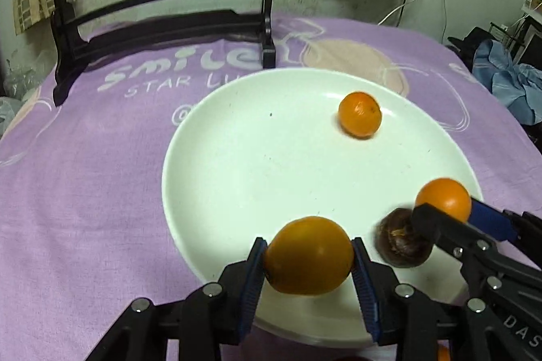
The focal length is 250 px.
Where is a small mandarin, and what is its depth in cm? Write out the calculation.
Location: (360, 114)
Edges: (338, 107), (381, 122)
Size in pixels = √((381 − 338)² + (122 − 107)²) = 46 px
Real size ≈ 4.3 cm
Depth = focal length × real size / size in pixels = 250 × 4.3 / 46 = 23.4 cm
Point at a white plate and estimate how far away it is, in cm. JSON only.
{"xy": [227, 166], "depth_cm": 18.7}
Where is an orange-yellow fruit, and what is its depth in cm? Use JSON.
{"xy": [305, 247], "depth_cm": 9.8}
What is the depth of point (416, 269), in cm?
15.8
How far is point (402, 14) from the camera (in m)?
0.88
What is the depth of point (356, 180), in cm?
20.4
